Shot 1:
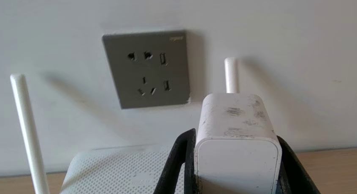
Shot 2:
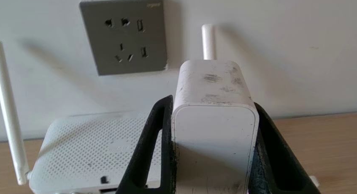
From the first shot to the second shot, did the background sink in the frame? No
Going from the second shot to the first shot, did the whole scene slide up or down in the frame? Down
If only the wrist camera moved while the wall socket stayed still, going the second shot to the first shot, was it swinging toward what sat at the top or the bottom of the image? The top
